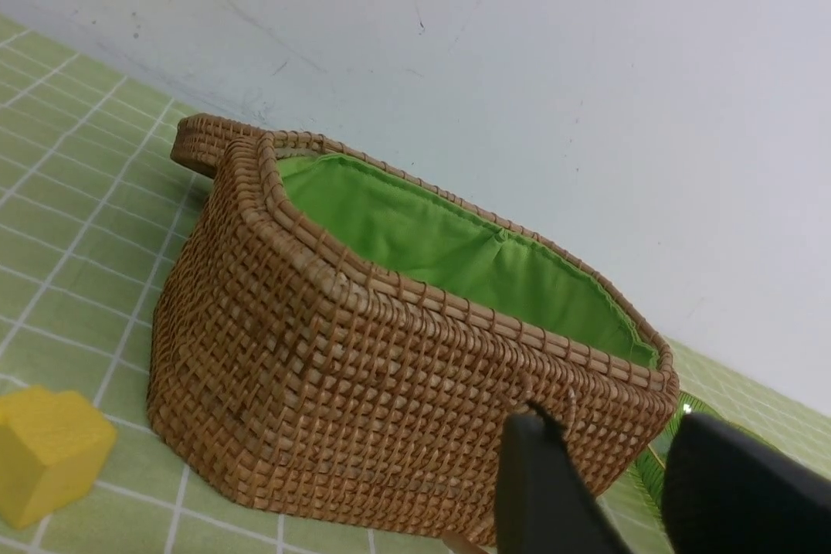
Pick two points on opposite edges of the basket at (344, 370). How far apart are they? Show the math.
Actual size ≈ 27.2 cm
Edges: (158, 299), (679, 390)
Apparent size = √((679 - 158)² + (390 - 299)²) = 529 px
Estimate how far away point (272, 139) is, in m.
0.345
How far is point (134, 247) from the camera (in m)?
0.436
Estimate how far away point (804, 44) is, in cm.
68.9
